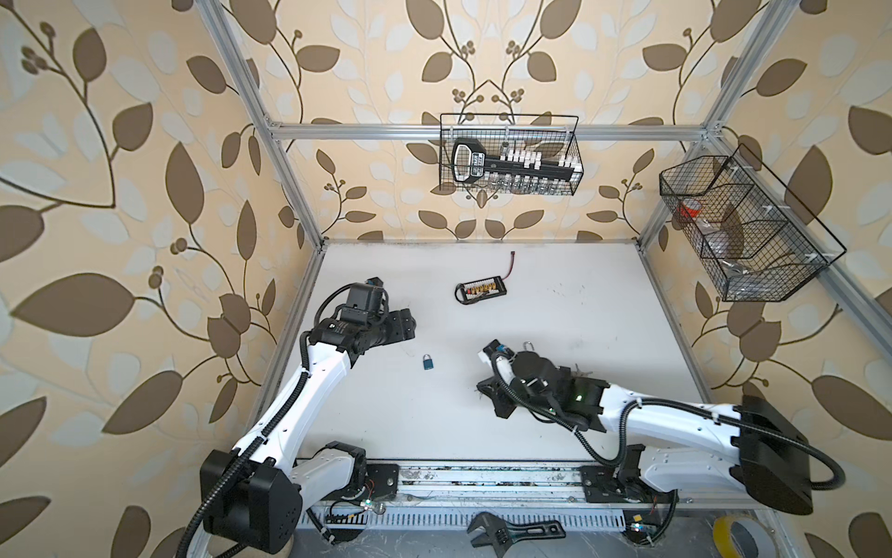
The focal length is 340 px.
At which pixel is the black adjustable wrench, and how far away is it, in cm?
(499, 534), 68.4 cm
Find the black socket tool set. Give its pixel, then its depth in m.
(509, 171), 0.880 m
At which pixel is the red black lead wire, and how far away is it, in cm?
(513, 253), 119.0 cm
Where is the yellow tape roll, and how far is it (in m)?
(763, 535), 0.664 m
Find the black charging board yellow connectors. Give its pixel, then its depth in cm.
(469, 292), 106.9 cm
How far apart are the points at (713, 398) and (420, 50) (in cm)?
116.2
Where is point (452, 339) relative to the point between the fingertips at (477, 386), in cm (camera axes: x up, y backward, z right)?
11.2, 2.7, -5.6
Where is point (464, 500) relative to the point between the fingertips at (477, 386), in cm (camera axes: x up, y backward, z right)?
-23.0, 4.4, -3.0
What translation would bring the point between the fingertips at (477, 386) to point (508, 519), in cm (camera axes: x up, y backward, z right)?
-25.8, 6.2, 6.3
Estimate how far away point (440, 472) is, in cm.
77.7
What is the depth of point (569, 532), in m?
0.699
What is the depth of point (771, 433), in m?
0.410
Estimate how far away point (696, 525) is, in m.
0.704
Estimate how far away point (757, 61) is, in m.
0.787
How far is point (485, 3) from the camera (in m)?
0.739
